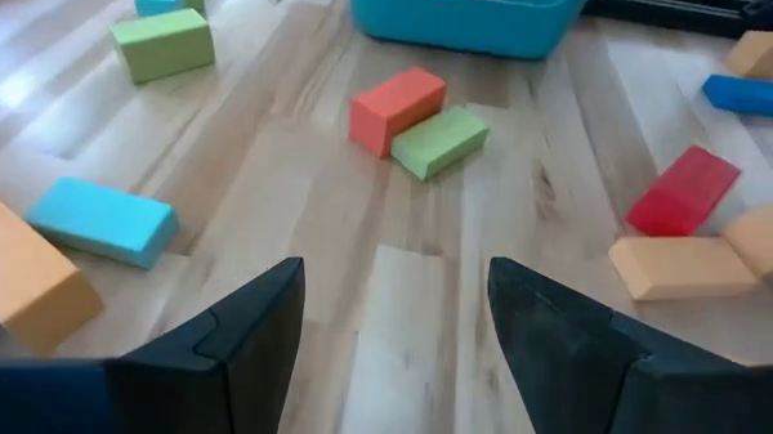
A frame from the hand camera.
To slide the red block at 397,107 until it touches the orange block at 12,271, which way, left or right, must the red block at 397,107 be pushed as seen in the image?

Left.

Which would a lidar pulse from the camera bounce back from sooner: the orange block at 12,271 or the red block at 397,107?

The orange block.

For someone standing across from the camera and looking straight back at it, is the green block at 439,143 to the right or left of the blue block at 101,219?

Left.

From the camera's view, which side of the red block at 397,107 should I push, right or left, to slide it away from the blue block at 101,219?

Left.

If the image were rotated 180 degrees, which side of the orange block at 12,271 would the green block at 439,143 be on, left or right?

Left.

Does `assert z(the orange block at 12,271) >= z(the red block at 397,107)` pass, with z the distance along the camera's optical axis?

No.

